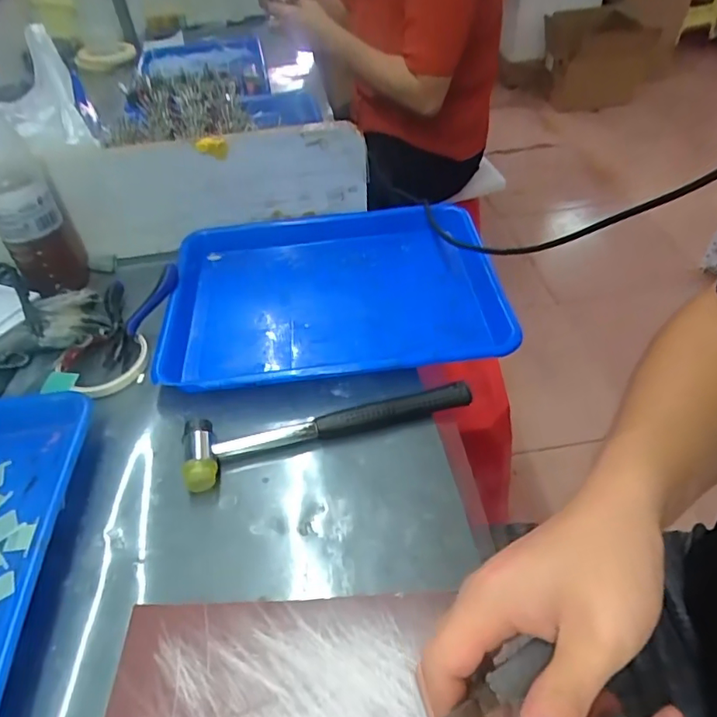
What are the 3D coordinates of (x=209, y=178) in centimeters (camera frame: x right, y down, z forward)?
(-16.3, -19.7, 58.6)

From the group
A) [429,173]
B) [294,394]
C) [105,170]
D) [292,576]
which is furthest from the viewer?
[429,173]

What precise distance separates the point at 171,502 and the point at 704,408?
38.0 centimetres

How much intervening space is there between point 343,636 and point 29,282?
49.3cm

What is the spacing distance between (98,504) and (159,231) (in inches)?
13.49

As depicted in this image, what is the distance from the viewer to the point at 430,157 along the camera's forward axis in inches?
41.22

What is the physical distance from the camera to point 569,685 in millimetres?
223

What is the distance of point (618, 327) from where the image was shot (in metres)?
1.511

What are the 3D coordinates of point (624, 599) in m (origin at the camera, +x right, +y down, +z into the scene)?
(0.115, 0.104, 0.231)

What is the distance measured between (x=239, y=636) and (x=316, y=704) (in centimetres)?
6.5

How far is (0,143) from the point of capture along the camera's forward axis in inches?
19.67

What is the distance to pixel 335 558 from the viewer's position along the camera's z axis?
37.9 cm

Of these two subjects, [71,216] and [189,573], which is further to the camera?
[71,216]

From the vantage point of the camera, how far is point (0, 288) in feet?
1.812

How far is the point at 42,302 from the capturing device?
0.536 meters

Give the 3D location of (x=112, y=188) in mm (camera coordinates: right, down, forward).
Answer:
(-262, -181, 569)

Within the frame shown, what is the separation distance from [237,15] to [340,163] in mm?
788

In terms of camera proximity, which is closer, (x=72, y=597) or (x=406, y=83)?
(x=72, y=597)

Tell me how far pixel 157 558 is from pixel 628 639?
12.02 inches

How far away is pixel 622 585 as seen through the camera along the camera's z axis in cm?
23.3

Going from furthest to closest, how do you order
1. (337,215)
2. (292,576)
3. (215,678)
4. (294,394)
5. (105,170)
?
(337,215) → (105,170) → (294,394) → (292,576) → (215,678)

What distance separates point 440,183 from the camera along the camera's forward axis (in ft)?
3.378

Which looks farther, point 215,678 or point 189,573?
point 189,573
